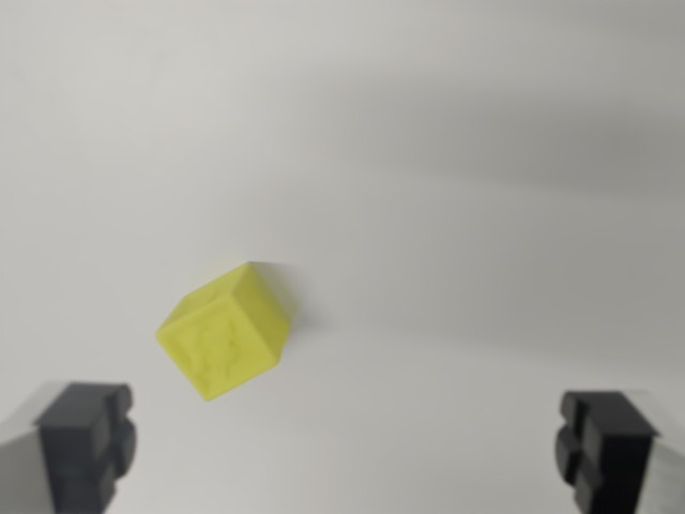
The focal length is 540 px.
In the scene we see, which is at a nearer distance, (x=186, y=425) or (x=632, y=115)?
(x=632, y=115)

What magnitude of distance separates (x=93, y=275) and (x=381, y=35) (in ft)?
0.793

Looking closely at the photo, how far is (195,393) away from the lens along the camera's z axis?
15.64 inches

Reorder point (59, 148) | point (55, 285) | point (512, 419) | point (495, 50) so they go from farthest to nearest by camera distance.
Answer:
point (512, 419)
point (55, 285)
point (59, 148)
point (495, 50)

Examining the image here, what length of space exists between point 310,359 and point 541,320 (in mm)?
162

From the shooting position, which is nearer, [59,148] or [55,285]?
[59,148]

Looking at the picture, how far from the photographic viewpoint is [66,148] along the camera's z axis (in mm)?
337

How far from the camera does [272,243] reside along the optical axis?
0.356 m

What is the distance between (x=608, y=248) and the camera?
0.354m

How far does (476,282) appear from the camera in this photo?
36.3cm

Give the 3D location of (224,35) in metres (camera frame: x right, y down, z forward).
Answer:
(-0.073, -0.128, 0.313)

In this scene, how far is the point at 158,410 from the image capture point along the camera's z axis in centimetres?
40.2

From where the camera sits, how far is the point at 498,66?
31.7 cm

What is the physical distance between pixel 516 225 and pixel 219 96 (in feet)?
0.659

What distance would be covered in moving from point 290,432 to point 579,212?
25.6 cm

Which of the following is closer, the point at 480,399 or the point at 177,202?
the point at 177,202

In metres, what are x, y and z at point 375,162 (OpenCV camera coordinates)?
(0.015, -0.060, 0.336)

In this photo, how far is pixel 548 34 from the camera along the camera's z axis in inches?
12.23

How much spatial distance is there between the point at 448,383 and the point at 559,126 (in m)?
0.189

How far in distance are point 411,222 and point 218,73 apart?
14.8 centimetres

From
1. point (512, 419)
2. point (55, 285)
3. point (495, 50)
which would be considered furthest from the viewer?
point (512, 419)

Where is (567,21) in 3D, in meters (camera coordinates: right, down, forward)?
(0.122, -0.134, 0.308)

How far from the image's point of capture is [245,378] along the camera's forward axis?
1.082ft
